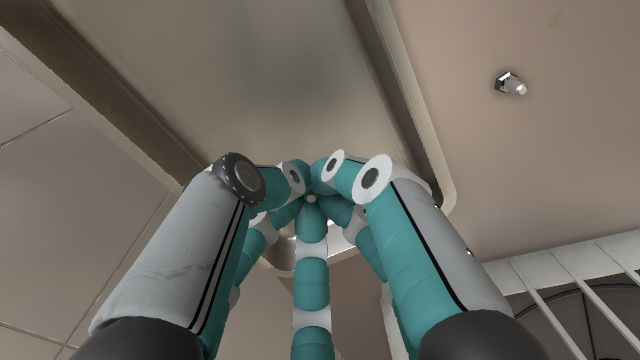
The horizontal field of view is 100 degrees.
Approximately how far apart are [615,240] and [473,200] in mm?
180

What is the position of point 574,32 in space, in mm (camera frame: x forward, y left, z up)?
(175, -167, 97)

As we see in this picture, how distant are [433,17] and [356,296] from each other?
31.3cm

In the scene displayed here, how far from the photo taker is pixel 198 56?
0.572ft

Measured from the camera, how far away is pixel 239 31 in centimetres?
16.7

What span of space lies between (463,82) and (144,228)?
48.6 cm

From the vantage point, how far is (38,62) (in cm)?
13.9

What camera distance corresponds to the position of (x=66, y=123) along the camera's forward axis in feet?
1.369

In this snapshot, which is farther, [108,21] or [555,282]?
[555,282]

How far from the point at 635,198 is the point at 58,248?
64.3 cm

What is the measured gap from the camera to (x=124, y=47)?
17.0 cm

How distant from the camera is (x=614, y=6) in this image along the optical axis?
16.7 cm

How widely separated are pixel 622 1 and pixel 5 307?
573mm

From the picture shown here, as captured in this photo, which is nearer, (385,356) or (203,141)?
(203,141)

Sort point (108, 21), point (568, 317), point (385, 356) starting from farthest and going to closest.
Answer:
point (385, 356) → point (568, 317) → point (108, 21)

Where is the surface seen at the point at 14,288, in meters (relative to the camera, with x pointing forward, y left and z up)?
(0.285, 0.325, -0.115)

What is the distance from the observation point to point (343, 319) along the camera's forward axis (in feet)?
1.256

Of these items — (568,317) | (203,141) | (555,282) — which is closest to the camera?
(203,141)

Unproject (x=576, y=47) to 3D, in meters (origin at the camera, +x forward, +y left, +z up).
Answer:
(0.181, -0.173, 0.089)

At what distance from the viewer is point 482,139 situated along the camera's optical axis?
0.220m

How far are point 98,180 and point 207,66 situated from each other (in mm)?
366

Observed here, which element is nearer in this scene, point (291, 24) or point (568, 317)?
point (291, 24)

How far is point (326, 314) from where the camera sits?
4.83 inches
